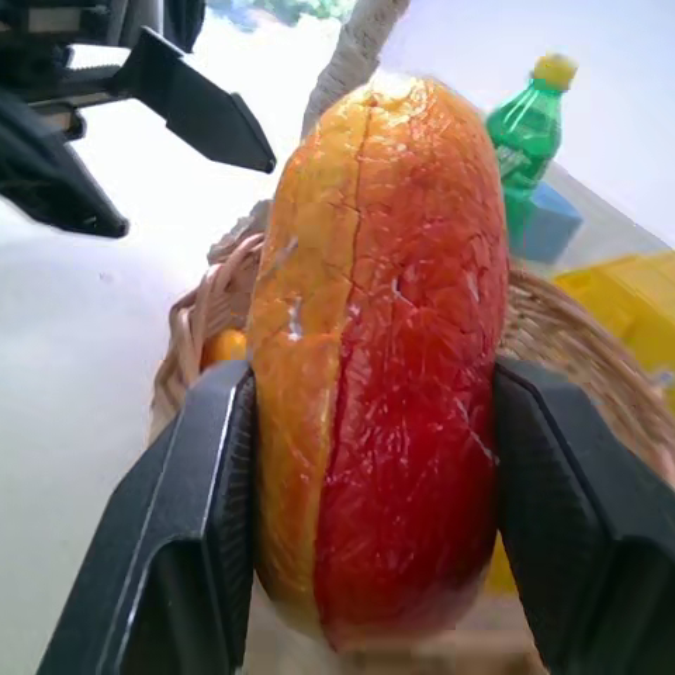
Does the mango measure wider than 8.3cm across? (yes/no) No.
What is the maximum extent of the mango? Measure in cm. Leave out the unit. 9.0
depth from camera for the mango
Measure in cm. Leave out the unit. 7.4
